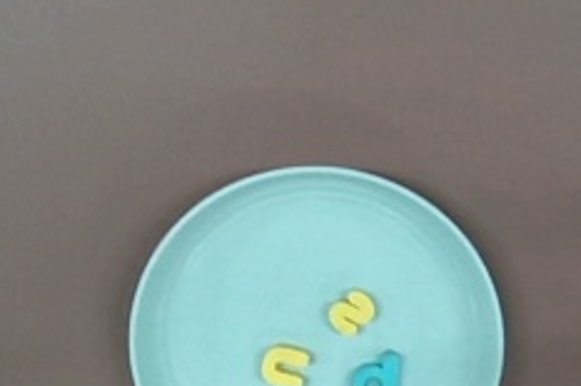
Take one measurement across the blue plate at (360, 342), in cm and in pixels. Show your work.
Physical size ≈ 19.8 cm
Edges: (130, 342), (502, 342)
Apparent size = 502 − 130 = 372 px
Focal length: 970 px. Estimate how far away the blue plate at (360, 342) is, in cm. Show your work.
Distance = focal length × physical size ÷ apparent size = 970 × 19.8 ÷ 372 = 51.6 cm
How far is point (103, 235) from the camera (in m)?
0.521
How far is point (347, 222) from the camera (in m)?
0.515
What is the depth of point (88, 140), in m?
0.508
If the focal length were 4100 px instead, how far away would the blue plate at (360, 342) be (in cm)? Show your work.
Distance = focal length × physical size ÷ apparent size = 4100 × 19.8 ÷ 372 = 218.2 cm
